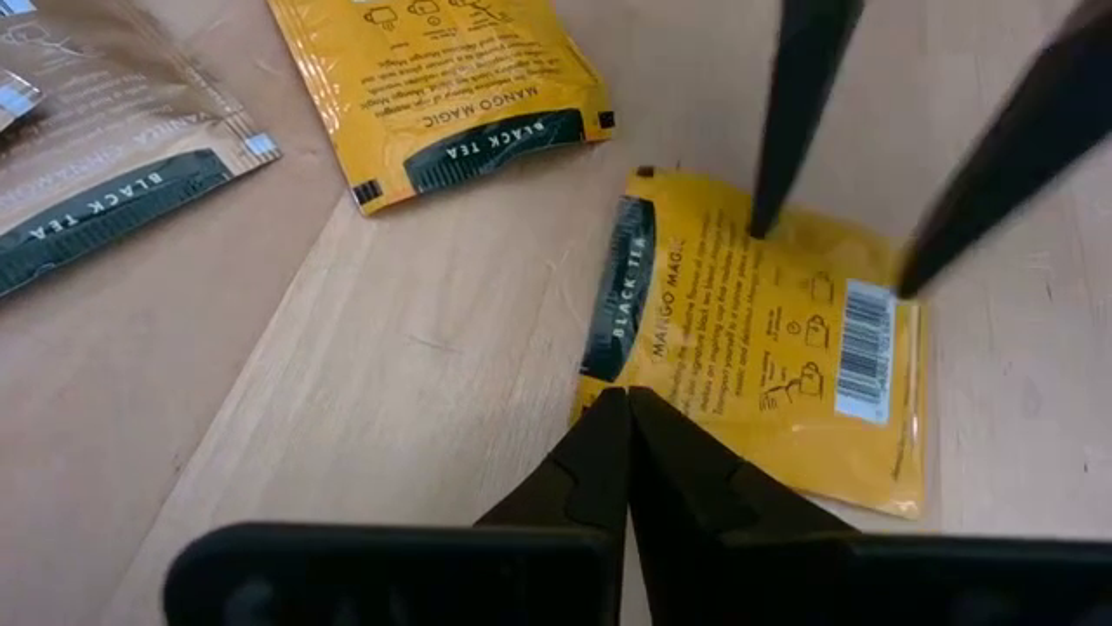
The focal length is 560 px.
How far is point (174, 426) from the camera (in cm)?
8.1
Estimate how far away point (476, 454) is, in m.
0.092
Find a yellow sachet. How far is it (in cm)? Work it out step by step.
Position in the image: (761, 329)
Endpoints: (602, 285), (925, 388)
Span in pixels = sqrt((925 - 602)**2 + (388 - 285)**2) = 339 px
Real span ~ 7.2 cm
Depth = focal length * real span / span in pixels = 560 * 7.2 / 339 = 11.9 cm
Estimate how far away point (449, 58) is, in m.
0.118
